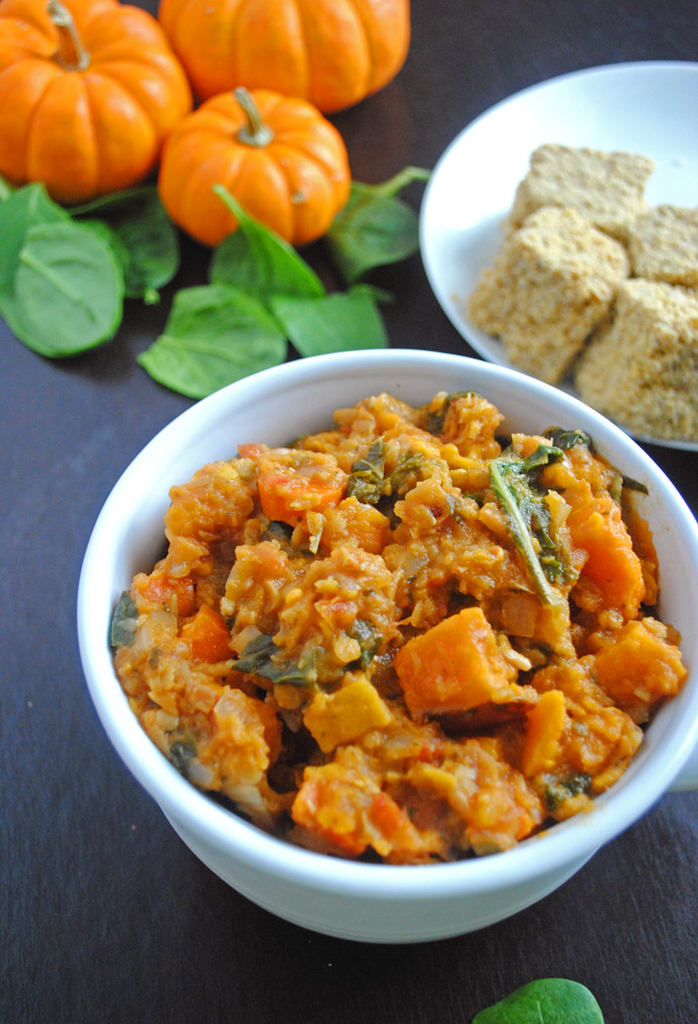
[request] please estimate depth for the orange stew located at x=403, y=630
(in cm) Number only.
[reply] 24
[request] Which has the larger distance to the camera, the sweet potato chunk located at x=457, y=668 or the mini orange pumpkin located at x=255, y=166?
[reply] mini orange pumpkin
